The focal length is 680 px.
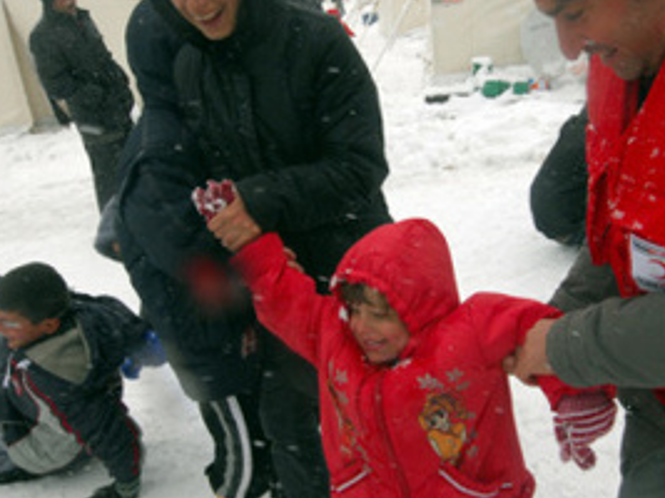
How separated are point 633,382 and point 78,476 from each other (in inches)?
97.9

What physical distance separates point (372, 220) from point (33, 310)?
1227mm

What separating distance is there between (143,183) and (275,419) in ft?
2.73

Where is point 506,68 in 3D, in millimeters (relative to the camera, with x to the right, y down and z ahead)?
(3030, -3103, 11476)

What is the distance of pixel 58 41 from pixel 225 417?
175 inches

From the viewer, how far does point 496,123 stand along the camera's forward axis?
312 inches

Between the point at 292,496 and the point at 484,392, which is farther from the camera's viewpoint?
the point at 292,496

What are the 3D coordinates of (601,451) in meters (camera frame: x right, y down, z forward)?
(1.04, 0.78, 2.51)

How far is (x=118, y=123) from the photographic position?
227 inches

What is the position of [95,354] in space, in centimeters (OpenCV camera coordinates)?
(-85, 39, 256)

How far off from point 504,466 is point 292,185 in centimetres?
90

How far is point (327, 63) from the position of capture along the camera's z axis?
186 centimetres

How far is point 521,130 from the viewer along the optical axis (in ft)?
24.4

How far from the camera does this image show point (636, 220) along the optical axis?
1025mm

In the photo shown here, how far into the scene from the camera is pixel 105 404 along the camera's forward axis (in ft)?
8.58

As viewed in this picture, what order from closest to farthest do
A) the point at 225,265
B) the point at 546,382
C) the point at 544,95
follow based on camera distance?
the point at 546,382
the point at 225,265
the point at 544,95

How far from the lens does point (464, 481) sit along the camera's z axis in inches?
62.1

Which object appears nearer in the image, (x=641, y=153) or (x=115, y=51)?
(x=641, y=153)

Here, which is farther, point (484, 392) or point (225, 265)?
point (225, 265)

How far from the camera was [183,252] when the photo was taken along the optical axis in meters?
1.80

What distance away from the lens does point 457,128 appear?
8.00 meters

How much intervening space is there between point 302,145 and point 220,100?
0.25m

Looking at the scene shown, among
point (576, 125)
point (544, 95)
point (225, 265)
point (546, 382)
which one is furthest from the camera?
point (544, 95)
